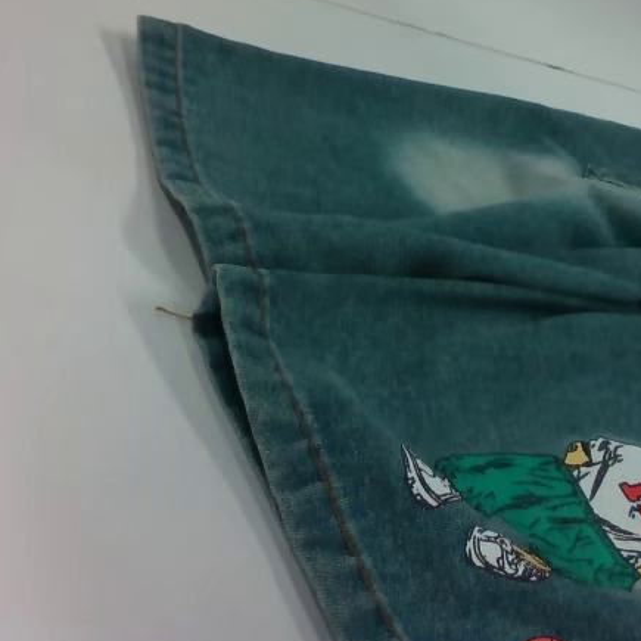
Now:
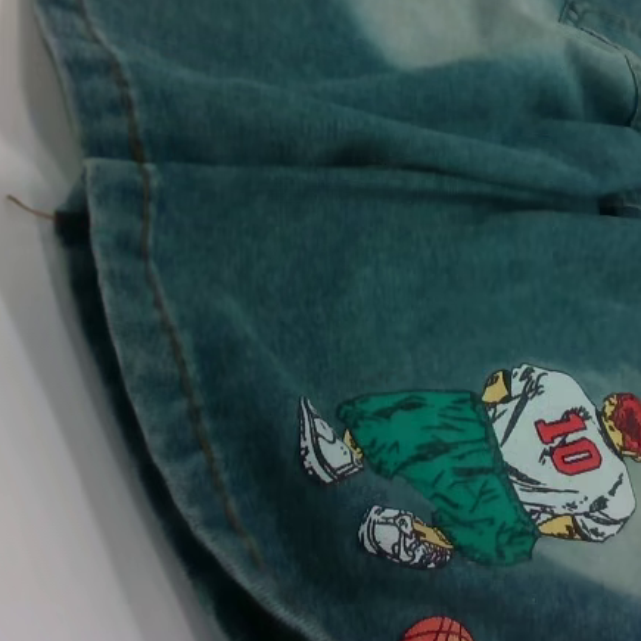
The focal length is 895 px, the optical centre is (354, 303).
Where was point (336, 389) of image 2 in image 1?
[433, 448]
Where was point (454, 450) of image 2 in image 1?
[546, 502]
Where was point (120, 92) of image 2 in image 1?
[236, 225]
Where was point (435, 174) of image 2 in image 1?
[493, 284]
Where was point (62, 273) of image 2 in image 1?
[200, 359]
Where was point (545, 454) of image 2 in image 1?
[634, 510]
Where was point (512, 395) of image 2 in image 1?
[593, 461]
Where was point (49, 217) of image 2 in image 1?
[188, 318]
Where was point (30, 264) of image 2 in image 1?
[175, 352]
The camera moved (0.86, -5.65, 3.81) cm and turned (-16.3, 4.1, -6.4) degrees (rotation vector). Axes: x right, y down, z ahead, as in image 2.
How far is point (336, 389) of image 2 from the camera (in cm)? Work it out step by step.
Same point in image 1: (433, 448)
Lens distortion: small
Without the rotation = (433, 448) rotated by (16.3, -4.1, 6.4) degrees = (366, 196)
Disparity in y = 196 - 389 = -193 px
Pixels from centre = 196 - 303 = -107 px
Depth = (focal length * move down - pixels from centre * move ahead) / disparity = (895 * (-5.65) - (-107) * 3.81) / (-193) = (-5056.75 - (-407.67)) / (-193) = -4649.08 / (-193) = 24.1 cm
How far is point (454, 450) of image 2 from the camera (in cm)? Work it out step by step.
Same point in image 1: (546, 502)
Lens distortion: small
Without the rotation = (546, 502) rotated by (16.3, -4.1, 6.4) degrees = (467, 260)
Disparity in y = 260 - 450 = -190 px
Pixels from centre = 260 - 303 = -43 px
Depth = (focal length * move down - pixels from centre * move ahead) / disparity = (895 * (-5.65) - (-43) * 3.81) / (-190) = (-5056.75 - (-163.83)) / (-190) = -4892.92 / (-190) = 25.8 cm
